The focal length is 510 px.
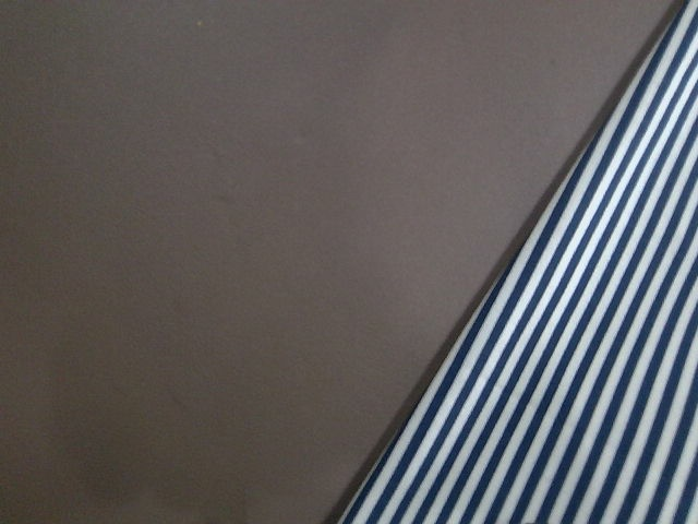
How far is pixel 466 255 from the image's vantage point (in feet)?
0.547

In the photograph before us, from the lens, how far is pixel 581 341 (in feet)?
0.532

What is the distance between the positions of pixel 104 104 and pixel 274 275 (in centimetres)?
8.4

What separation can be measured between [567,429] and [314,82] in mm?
141

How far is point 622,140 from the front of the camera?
172 millimetres

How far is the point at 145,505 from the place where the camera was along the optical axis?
0.155 meters

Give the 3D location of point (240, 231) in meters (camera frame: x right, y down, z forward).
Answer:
(-0.036, -0.011, 0.168)

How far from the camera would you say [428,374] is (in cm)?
16.1

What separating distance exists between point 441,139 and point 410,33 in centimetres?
4.0

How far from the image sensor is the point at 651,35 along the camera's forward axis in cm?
17.8

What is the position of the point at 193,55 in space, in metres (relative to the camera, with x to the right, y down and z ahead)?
(-0.054, -0.073, 0.177)

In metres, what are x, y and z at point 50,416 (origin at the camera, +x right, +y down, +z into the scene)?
(-0.094, 0.048, 0.159)

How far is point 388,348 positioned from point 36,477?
0.383 ft

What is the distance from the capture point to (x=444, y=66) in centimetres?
17.7

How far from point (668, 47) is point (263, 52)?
142mm

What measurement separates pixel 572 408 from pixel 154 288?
139mm

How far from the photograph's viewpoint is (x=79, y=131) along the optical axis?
0.173 meters

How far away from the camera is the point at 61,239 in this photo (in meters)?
0.167
